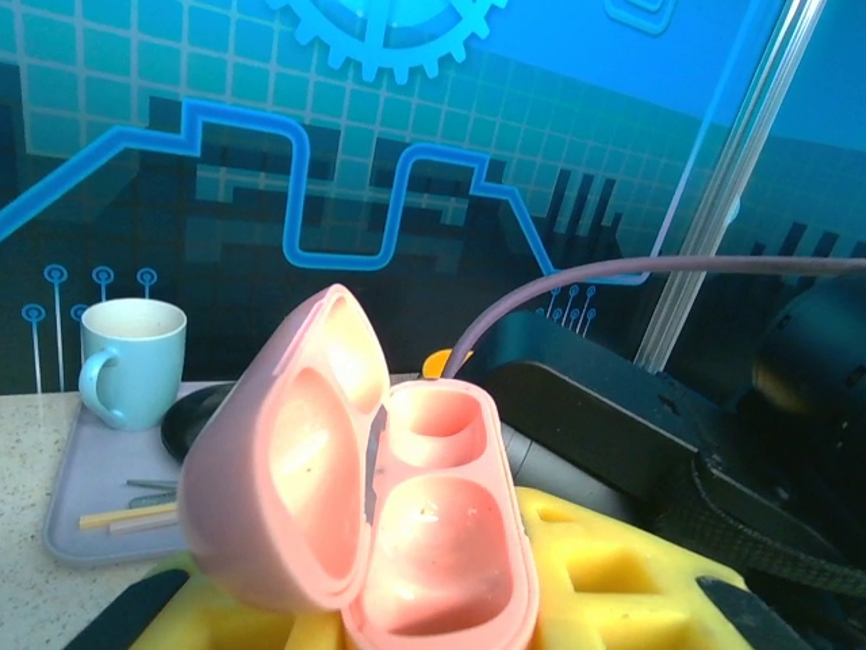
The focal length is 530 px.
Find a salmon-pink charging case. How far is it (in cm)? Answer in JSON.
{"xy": [341, 490], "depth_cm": 6.6}
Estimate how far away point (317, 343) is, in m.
0.076
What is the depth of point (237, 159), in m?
0.506
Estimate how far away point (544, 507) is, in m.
0.079
